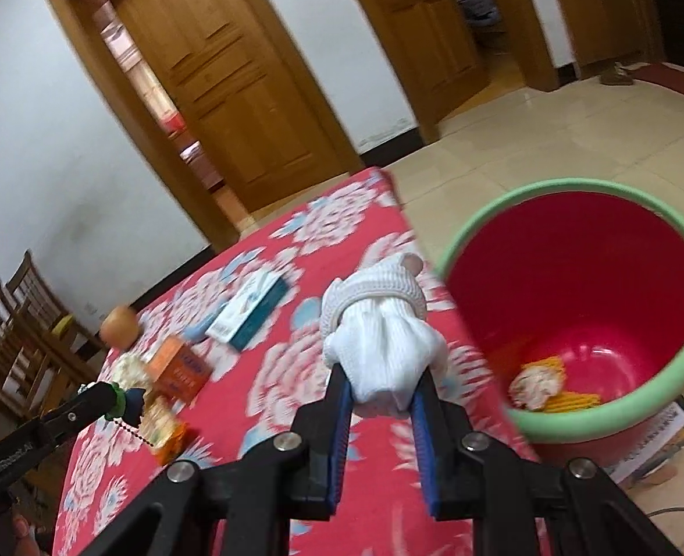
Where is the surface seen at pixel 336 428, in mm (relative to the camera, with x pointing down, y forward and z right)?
(39, 87, -2)

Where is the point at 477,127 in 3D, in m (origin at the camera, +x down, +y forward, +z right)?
(-0.824, 1.717, 0.720)

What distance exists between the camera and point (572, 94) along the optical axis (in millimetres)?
1532

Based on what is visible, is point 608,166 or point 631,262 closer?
point 631,262

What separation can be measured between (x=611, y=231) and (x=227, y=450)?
393 millimetres

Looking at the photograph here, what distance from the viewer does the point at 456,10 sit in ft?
6.031

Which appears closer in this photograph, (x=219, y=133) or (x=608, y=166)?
(x=608, y=166)

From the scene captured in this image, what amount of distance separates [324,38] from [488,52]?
217.6 centimetres

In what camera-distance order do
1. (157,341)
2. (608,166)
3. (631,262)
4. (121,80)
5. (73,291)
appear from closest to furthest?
(631,262)
(157,341)
(608,166)
(121,80)
(73,291)

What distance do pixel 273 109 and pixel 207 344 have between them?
183.3cm

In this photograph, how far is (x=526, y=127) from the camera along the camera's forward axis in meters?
1.485

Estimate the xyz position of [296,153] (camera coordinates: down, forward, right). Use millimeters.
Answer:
(-738, 2037, -279)

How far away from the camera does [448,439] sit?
7.9 cm

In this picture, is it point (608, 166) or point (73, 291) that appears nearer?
point (608, 166)

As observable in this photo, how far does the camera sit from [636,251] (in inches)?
9.98

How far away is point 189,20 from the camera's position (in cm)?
151.0

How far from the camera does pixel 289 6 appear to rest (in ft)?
4.346

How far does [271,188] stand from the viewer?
2233mm

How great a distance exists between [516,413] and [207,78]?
7.269 ft

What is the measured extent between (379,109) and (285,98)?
53.4cm

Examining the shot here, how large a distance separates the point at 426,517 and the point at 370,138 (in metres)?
1.851

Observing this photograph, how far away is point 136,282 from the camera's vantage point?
2038 millimetres

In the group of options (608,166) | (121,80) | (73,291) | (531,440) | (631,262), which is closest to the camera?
(531,440)
